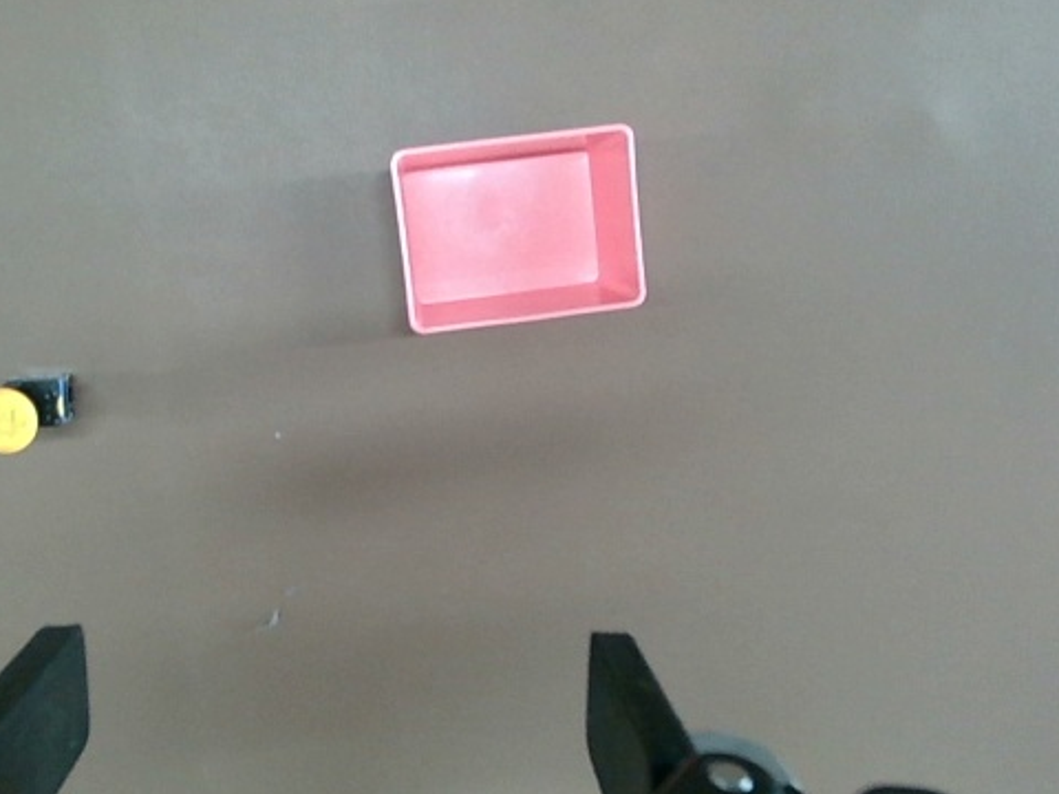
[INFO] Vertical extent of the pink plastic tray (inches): 1.8
